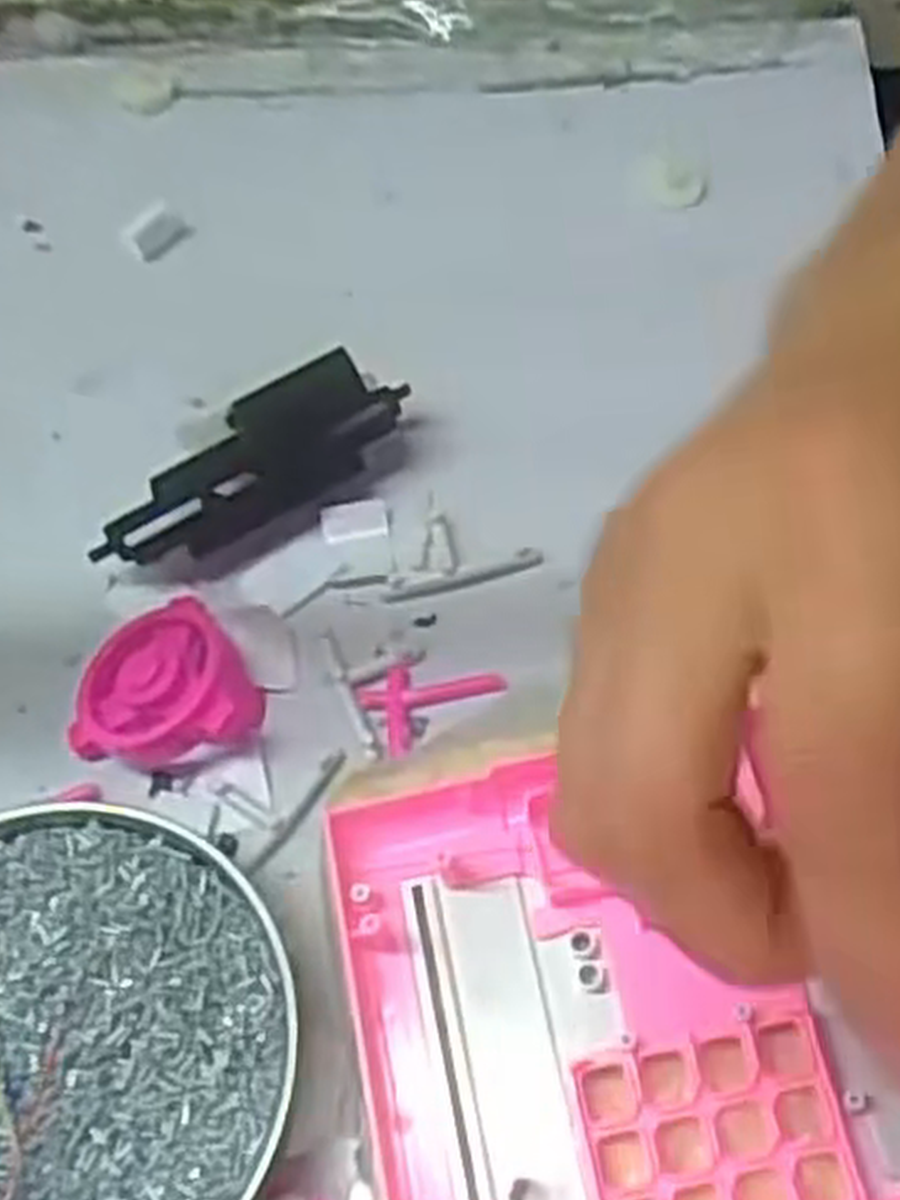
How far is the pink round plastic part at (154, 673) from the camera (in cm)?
37.9
